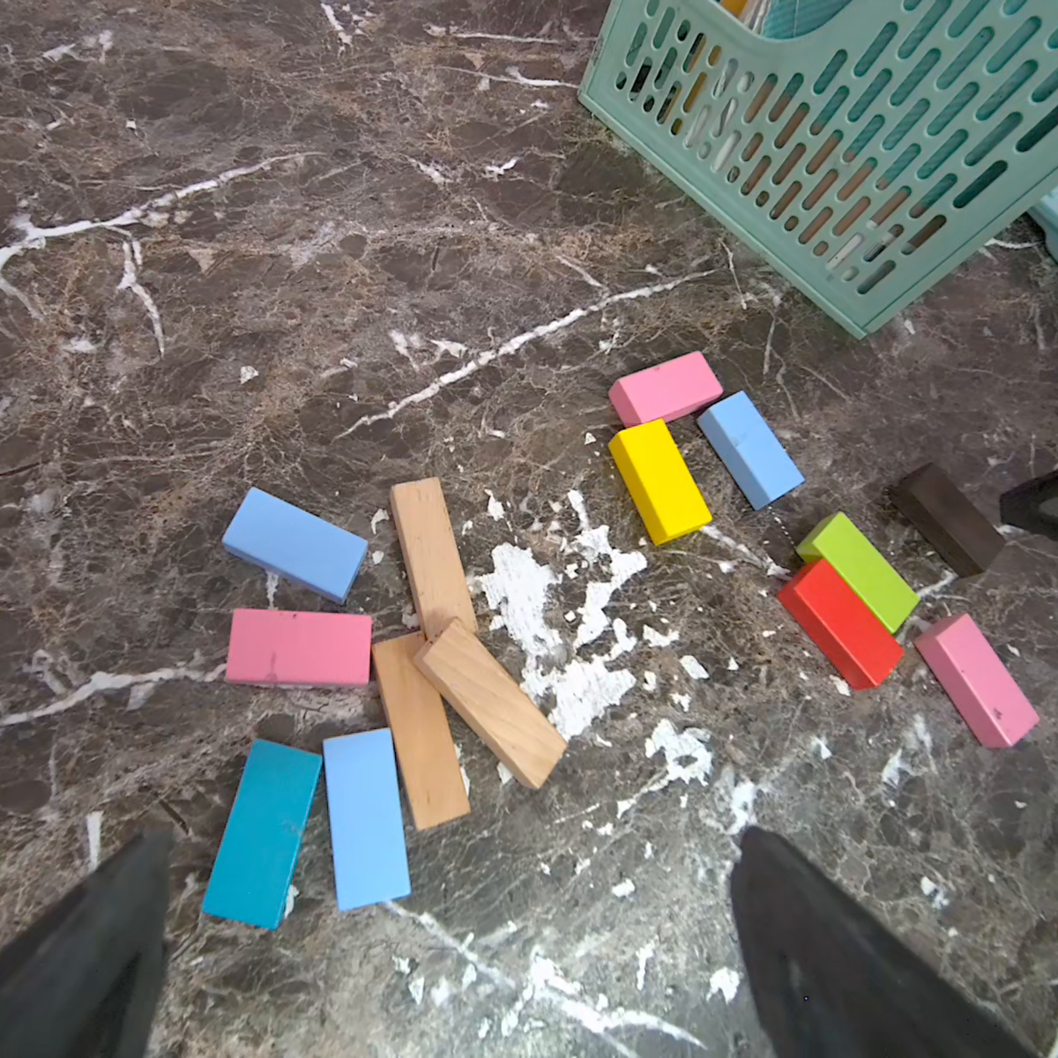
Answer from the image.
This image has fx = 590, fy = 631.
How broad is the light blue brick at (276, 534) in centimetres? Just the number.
3.0
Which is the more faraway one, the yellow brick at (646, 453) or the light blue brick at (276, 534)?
yellow brick
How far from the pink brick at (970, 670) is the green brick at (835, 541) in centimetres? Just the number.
9.3
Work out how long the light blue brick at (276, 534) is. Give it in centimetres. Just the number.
6.1
